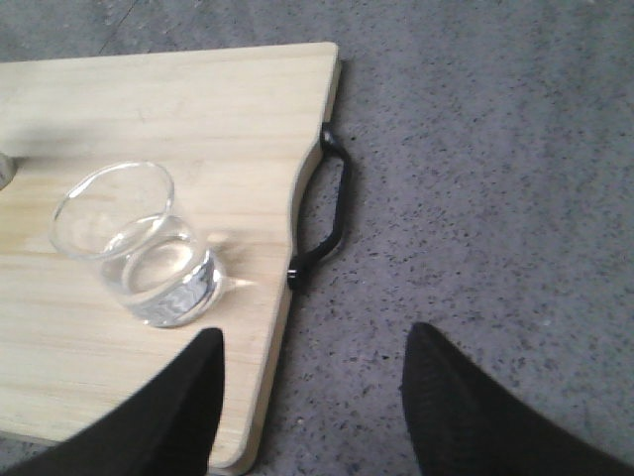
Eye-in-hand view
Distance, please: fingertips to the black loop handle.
11.3 cm.
